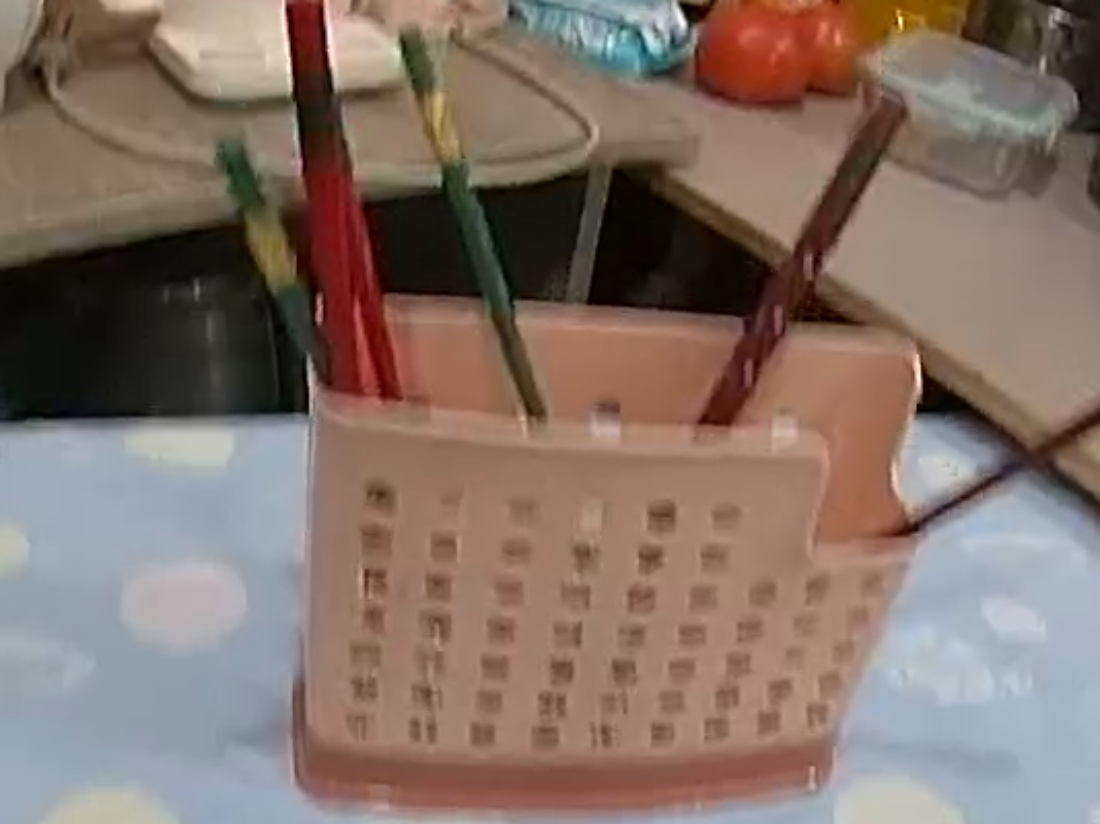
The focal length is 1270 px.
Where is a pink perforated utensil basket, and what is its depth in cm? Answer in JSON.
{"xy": [616, 598], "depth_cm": 35.6}
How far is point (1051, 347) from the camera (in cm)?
67.3
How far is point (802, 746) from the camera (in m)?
0.423
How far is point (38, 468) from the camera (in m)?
0.501
